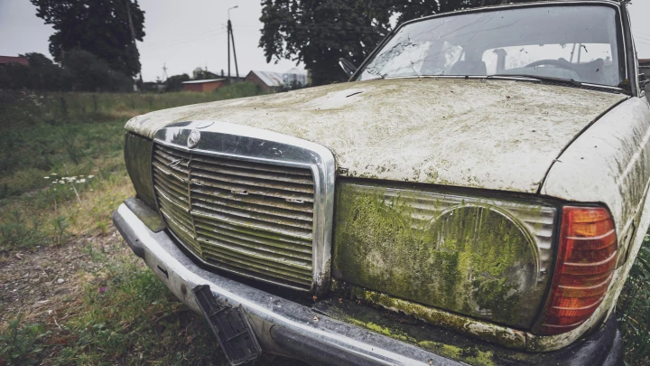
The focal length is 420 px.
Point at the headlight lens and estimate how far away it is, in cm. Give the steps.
Location: (446, 248)
Opposite edges: (334, 229), (549, 268)
Span in pixels = sqrt((549 - 334)^2 + (268 - 229)^2) = 219 px
Actual span ≈ 41.4 cm
Distance from the camera = focal length * actual span / span in pixels = 420 * 41.4 / 219 = 79.4 cm
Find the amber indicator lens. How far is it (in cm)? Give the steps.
Location: (580, 267)
Opposite edges: (563, 332), (597, 207)
Span in pixels = sqrt((597 - 563)^2 + (332 - 207)^2) = 130 px
Actual span ≈ 22.4 cm
Distance from the camera = focal length * actual span / span in pixels = 420 * 22.4 / 130 = 72.4 cm
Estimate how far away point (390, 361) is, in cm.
79.3
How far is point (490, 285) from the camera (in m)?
0.77
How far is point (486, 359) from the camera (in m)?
0.77
